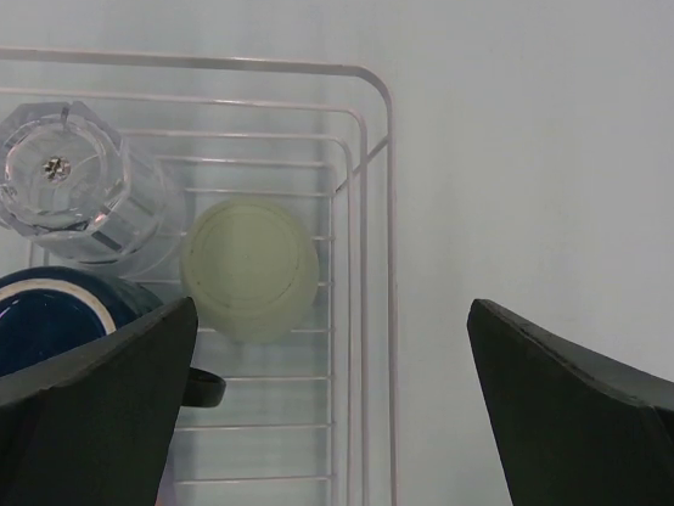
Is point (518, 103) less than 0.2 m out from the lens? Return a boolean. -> False
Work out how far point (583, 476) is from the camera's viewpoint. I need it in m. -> Depth: 0.080 m.
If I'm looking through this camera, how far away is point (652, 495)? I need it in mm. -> About 63 mm from the camera.
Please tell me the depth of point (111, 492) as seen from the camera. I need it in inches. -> Somewhere near 3.8 in.
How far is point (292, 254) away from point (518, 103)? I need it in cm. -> About 24.8 cm.
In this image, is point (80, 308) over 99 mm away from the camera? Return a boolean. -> True
